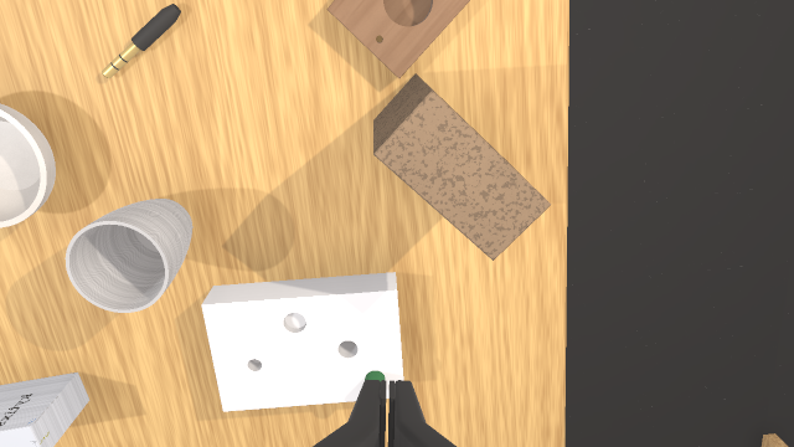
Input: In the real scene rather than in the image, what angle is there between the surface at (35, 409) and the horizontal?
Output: About 90°.
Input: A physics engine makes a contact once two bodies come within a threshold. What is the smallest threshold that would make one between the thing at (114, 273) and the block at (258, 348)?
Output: About 0.03 meters.
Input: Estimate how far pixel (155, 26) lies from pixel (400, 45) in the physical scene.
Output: About 0.15 meters.
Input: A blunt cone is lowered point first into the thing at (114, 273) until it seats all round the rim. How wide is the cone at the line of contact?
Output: About 0.05 meters.
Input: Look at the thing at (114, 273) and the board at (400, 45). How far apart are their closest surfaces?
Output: About 0.16 meters.
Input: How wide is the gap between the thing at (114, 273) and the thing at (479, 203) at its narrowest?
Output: About 0.14 meters.
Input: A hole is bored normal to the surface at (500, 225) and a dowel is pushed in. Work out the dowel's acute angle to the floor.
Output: About 90°.
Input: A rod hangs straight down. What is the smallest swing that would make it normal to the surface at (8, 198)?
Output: About 46°.
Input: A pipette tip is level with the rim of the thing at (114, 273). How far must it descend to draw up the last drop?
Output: About 0.07 meters.
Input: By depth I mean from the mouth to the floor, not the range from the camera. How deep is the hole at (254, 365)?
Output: About 0.01 meters.
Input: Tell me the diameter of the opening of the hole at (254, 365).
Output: About 0.01 meters.
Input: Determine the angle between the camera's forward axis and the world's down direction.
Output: About 19°.
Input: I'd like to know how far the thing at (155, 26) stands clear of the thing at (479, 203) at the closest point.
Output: About 0.14 meters.
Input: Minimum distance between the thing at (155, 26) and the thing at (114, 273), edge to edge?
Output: About 0.08 meters.
